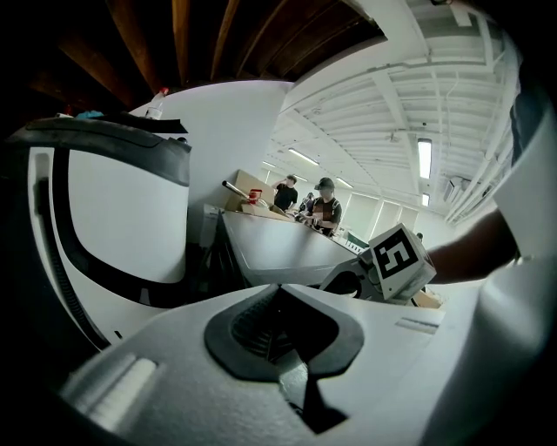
[INFO] the spot at (267, 188) camera distance (centimeters): 175.6
[INFO] distance camera to the spot at (365, 128) (centimeters): 187.6
[INFO] the spot at (197, 126) distance to camera (centimeters): 108.7
[INFO] the spot at (289, 254) depth value (centimeters): 39.5
